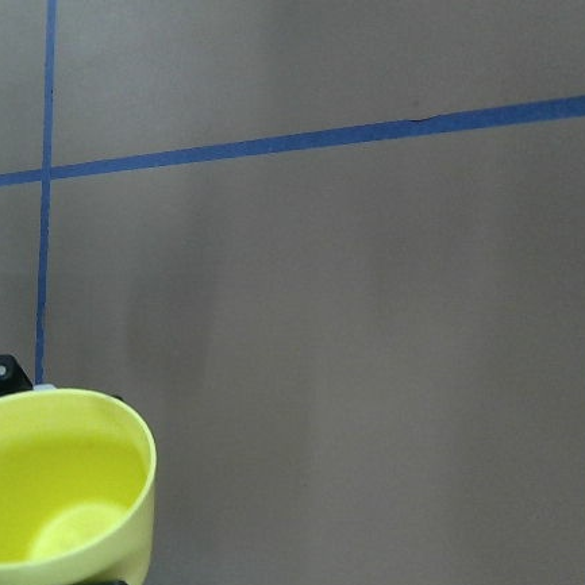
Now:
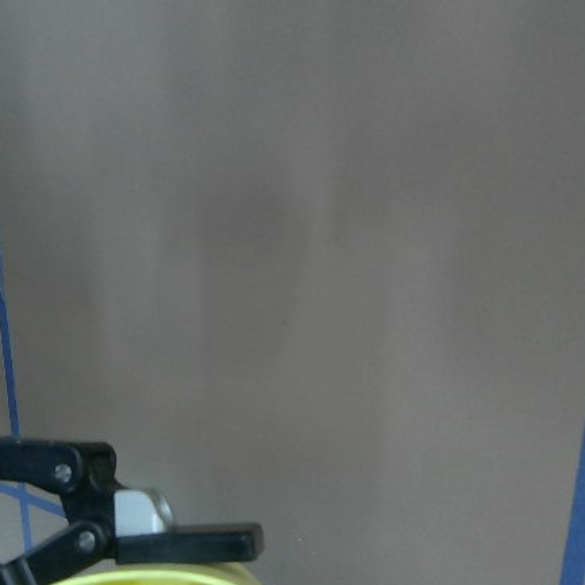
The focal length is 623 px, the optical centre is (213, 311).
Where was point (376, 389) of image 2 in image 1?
[390, 556]
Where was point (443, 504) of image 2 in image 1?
out of view
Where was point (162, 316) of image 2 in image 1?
[189, 472]
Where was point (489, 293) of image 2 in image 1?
[491, 469]
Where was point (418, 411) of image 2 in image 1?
[430, 580]
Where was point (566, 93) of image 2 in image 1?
[547, 302]
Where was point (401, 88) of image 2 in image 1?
[409, 288]
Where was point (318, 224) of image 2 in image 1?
[337, 397]
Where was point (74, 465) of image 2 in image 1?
moved
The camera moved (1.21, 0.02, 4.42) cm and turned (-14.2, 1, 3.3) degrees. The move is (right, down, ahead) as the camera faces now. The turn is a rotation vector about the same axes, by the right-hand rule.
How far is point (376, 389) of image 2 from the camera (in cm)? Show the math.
Match in image 1: (390, 556)
Lens distortion: small
Corrected for the turn = (390, 556) rotated by (14.2, -1, -3.3) degrees = (377, 380)
Parallax in y = 380 − 389 = -9 px, too small to triangulate
Depth by eye ≈ 33.4 cm
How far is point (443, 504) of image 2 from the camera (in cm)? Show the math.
Match in image 1: out of view, so can't triangulate
Depth by eye ≈ 32.8 cm
